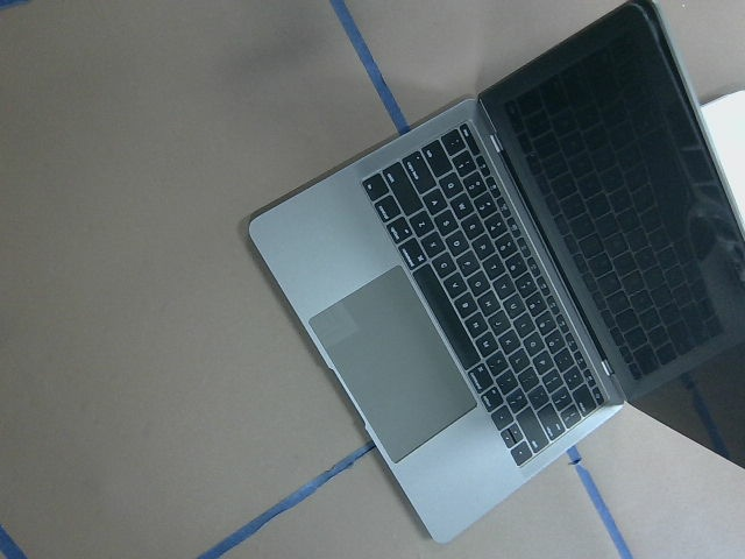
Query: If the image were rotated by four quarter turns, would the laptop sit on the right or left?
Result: Right.
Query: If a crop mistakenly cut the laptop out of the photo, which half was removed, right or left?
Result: Right.
